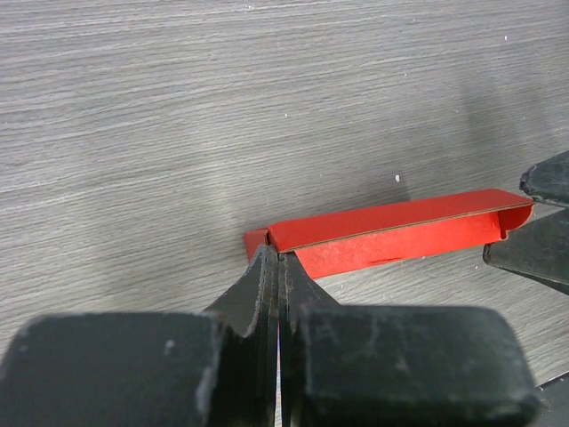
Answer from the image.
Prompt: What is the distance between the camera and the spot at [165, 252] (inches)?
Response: 8.5 in

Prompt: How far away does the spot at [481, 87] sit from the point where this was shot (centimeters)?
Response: 29.2 cm

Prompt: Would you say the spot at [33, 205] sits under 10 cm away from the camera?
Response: nope

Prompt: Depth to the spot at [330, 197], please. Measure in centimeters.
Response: 24.8 cm

